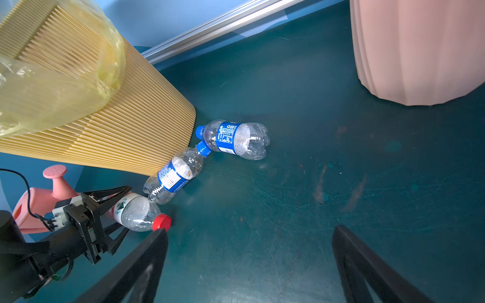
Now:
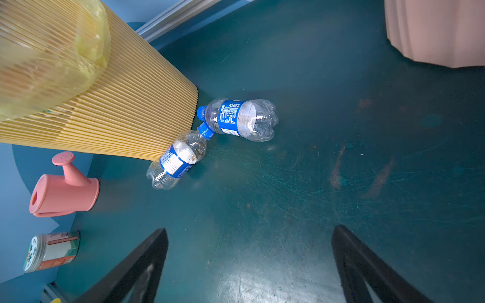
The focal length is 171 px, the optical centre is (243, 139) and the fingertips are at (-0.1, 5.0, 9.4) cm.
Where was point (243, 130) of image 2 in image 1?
[239, 149]
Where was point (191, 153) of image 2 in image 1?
[188, 169]
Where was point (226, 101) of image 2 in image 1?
[224, 123]
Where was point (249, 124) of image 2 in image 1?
[245, 144]
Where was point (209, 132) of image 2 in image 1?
[206, 150]
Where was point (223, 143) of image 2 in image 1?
[219, 160]
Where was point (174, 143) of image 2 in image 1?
[172, 159]
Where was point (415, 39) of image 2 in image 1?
[377, 82]
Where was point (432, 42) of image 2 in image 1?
[389, 86]
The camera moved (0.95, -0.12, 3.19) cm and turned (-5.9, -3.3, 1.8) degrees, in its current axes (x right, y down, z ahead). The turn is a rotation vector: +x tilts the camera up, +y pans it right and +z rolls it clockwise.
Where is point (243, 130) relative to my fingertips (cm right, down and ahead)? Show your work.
Match in image 1: (239, 149)
Lens distortion: small
With the camera's turn undone = (239, 149) rotated by (5.9, 3.3, -1.8) degrees = (249, 131)
Disparity in x = 249 - 243 = 6 px, too small to triangulate
Depth by eye: about 26.2 cm
Right of the camera: about 0.1 cm
Down from the camera: about -1.2 cm
Offset = (right, down, depth) - fingertips = (0.1, -1.2, 26.2) - (-0.1, 5.0, 9.4) = (0.2, -6.2, 16.8) cm
Would closing now pinch that exact spot? no
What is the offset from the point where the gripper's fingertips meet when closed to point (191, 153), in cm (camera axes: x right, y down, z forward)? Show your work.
Match in image 1: (188, 169)
Lens distortion: small
With the camera's turn undone = (188, 169) rotated by (5.9, 3.3, -1.8) degrees = (200, 152)
Disparity in x = 200 - 191 = 9 px, too small to triangulate
Depth by eye: about 31.6 cm
Right of the camera = (x - centre x) * depth / focal length = (191 - 243) * 31.6 / 171 = -9.6 cm
Down from the camera = (y - centre y) * depth / focal length = (153 - 139) * 31.6 / 171 = 2.6 cm
Offset = (right, down, depth) - fingertips = (-9.6, 2.6, 31.6) - (-0.1, 5.0, 9.4) = (-9.5, -2.4, 22.2) cm
Would closing now pinch that exact spot? no
